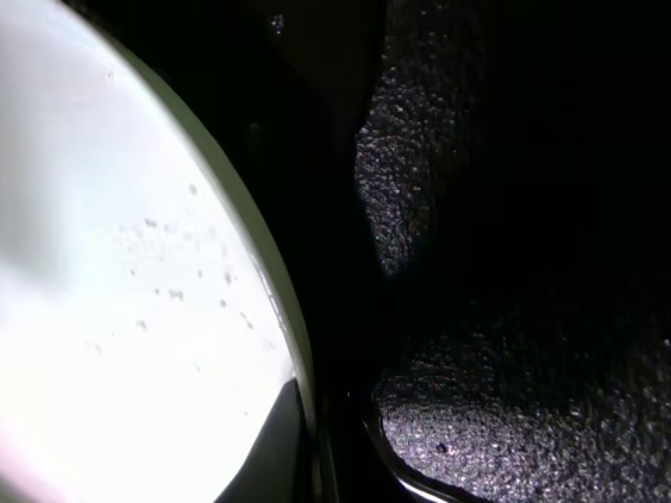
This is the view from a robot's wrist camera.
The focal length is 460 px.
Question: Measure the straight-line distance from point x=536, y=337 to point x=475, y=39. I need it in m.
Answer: 0.05

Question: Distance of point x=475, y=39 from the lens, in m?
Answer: 0.07

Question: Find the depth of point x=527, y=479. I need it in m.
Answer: 0.10

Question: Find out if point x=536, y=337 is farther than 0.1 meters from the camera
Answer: No

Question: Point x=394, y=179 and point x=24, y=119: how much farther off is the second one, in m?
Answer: 0.02

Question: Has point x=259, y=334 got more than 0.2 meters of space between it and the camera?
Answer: No

